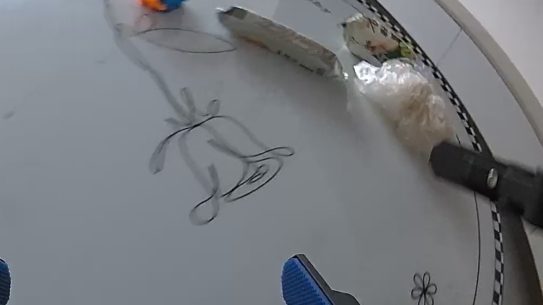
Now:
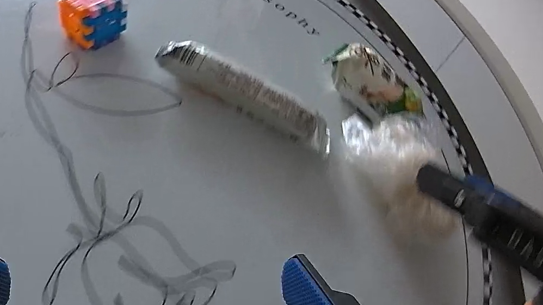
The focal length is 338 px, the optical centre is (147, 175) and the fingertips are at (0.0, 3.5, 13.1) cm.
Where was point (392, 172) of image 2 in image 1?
[395, 93]
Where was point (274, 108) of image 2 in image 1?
[305, 48]
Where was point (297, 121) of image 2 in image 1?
[322, 57]
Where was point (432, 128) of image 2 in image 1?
[424, 70]
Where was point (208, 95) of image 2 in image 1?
[255, 43]
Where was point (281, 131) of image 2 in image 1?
[310, 67]
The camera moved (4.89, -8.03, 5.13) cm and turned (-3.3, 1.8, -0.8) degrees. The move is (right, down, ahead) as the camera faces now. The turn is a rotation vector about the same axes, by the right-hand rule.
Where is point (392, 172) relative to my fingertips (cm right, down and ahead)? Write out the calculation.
In image 1: (395, 93)
Lens distortion: too large to triangulate
Depth by eye ≈ 18.0 cm
Right of the camera ≈ 16.2 cm
Down from the camera ≈ -0.2 cm
Offset = (right, down, depth) − fingertips = (16.2, -0.2, 18.0) − (0.0, 3.5, 13.1) = (16.2, -3.7, 4.9) cm
Between the fingers? no
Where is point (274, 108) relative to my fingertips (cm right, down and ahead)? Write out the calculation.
In image 1: (305, 48)
Lens distortion: too large to triangulate
Depth by eye ≈ 19.9 cm
Right of the camera ≈ 8.0 cm
Down from the camera ≈ -4.2 cm
Offset = (right, down, depth) − fingertips = (8.0, -4.2, 19.9) − (0.0, 3.5, 13.1) = (8.0, -7.7, 6.8) cm
Between the fingers? no
